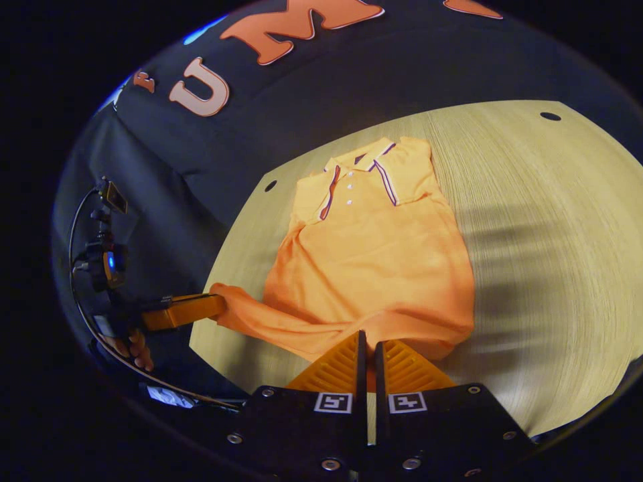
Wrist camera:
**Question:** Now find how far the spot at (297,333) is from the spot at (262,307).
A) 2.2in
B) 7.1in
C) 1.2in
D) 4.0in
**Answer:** A

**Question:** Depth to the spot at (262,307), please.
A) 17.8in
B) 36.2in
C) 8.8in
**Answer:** C

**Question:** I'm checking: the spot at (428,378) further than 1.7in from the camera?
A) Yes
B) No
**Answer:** A

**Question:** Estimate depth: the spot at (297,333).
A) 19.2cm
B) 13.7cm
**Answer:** A

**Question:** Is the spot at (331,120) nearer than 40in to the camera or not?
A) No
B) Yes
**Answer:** B

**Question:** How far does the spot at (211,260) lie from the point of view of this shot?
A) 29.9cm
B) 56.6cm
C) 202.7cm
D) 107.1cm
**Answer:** D

